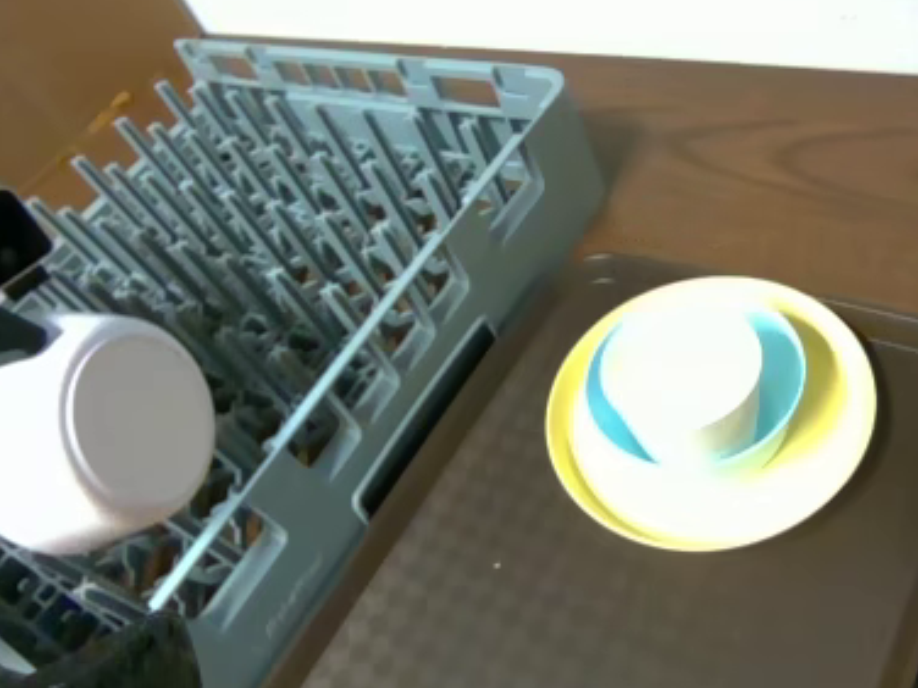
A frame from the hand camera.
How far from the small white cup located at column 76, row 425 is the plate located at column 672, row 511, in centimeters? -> 28 cm.
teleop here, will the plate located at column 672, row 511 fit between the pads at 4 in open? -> No.
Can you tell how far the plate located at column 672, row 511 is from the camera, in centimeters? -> 43 cm.
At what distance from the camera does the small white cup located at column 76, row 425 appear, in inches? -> 13 in.
